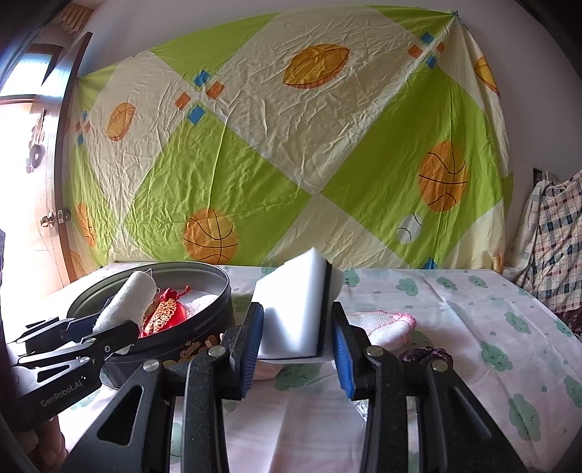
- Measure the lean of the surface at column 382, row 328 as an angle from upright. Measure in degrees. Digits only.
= 74
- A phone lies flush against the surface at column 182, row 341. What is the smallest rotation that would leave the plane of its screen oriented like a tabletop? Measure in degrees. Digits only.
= 87
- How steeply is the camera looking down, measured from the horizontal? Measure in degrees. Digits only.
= 13
